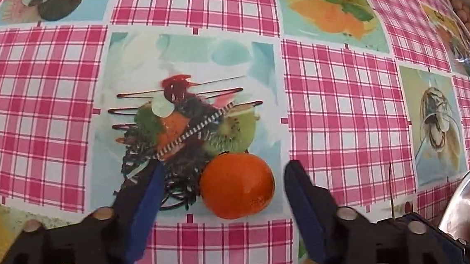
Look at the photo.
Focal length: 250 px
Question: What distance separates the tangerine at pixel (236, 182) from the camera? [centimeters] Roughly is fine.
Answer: 11 cm.

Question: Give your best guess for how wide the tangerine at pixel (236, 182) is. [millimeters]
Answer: 36 mm.

